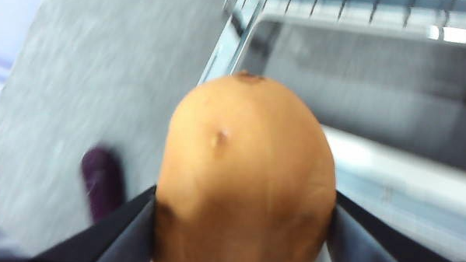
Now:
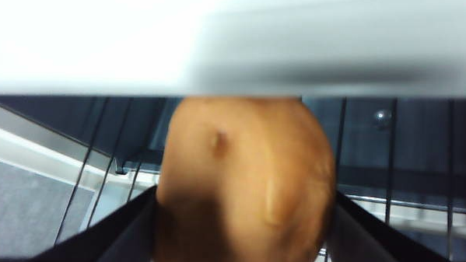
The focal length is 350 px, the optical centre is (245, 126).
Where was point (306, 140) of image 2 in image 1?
moved
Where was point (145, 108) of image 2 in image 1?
out of view
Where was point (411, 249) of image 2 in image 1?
on the gripper
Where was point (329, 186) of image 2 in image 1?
on the gripper
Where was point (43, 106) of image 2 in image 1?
out of view
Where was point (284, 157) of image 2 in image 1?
moved
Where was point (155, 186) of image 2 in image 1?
on the gripper
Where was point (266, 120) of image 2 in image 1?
moved
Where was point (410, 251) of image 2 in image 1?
on the gripper
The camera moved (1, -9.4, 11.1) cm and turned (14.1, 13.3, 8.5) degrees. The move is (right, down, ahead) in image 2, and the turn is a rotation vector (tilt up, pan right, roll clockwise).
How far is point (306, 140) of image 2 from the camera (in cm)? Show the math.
In image 1: it moved, so can't triangulate
Depth ≈ 10.2 cm
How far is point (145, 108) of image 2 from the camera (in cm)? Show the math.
In image 1: out of view, so can't triangulate
Depth ≈ 25.6 cm
